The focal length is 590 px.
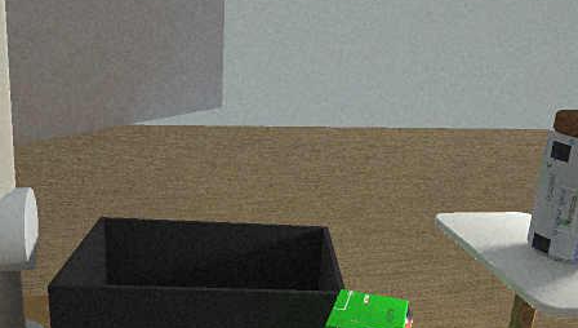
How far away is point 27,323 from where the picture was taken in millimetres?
779

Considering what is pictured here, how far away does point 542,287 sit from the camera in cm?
41.1

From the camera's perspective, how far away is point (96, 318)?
60.9cm

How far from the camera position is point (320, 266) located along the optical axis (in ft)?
2.671

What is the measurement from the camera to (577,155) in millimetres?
433

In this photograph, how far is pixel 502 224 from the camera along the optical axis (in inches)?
21.27

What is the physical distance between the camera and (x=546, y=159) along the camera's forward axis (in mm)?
460

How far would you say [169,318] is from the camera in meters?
0.612

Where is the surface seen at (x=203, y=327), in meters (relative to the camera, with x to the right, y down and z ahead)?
(-0.089, 0.171, 0.616)

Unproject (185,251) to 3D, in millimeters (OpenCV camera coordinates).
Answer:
(-139, 118, 801)

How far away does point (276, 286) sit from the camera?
32.26 inches
